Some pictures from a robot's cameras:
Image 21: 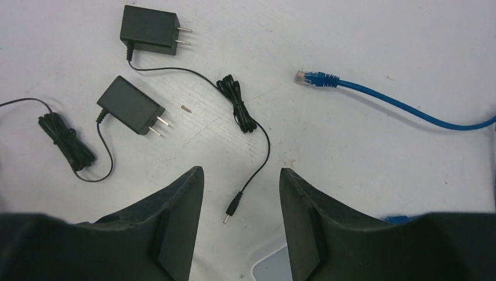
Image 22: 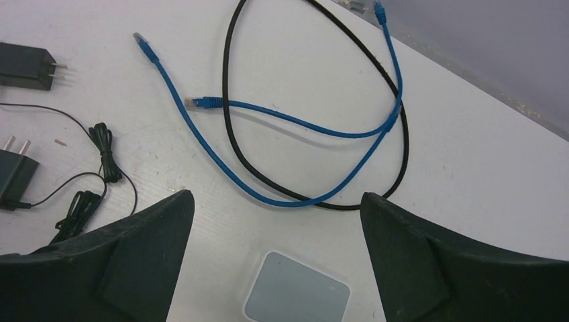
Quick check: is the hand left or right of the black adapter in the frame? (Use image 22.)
right

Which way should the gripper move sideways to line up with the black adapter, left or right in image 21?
left

